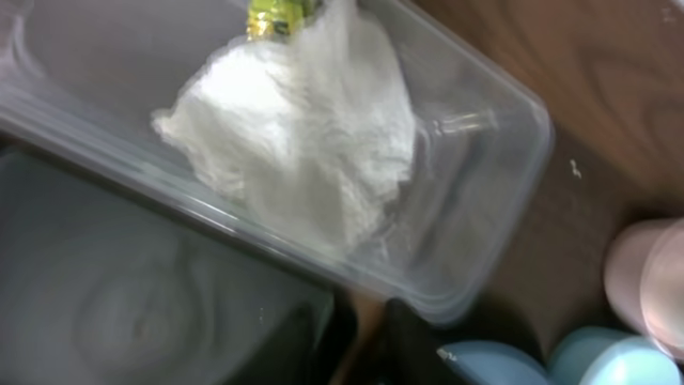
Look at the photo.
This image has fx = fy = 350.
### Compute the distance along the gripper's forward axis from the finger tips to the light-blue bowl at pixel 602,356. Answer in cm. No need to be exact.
13 cm.

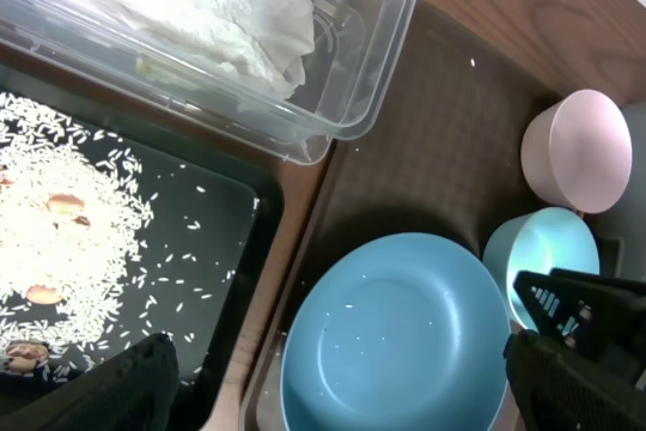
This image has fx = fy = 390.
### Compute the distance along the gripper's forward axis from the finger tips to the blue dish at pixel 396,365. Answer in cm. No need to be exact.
17 cm.

